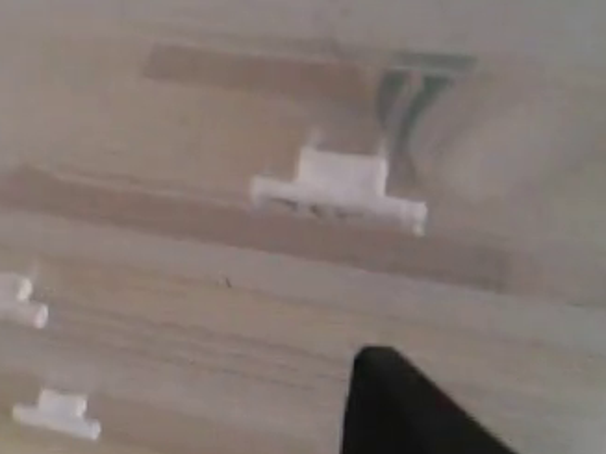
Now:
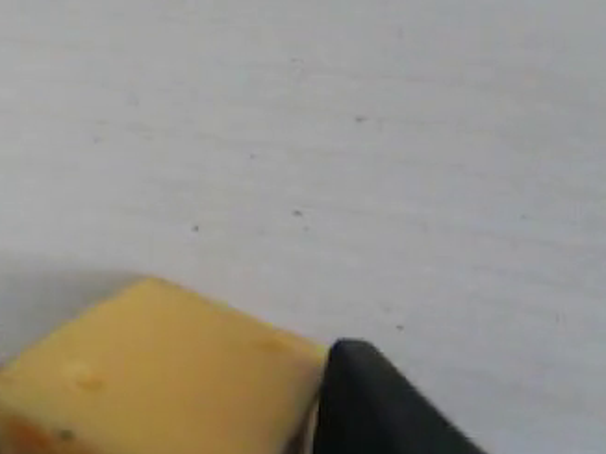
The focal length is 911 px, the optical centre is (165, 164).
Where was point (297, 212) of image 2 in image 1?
out of view
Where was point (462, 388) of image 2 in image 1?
out of view
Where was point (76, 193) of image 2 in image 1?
out of view
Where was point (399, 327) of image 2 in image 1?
out of view
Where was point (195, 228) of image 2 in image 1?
out of view
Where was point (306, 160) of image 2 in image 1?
out of view
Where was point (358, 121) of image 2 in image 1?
out of view
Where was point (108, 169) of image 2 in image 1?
out of view
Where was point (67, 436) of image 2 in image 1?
out of view
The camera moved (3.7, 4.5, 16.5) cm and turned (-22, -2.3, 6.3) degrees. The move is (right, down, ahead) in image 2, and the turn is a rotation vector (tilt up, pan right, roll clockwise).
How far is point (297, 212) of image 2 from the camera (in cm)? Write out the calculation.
In image 1: out of view, so can't triangulate
Estimated depth ≈ 14.5 cm
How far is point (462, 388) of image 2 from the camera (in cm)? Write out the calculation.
In image 1: out of view, so can't triangulate
Estimated depth ≈ 13.4 cm
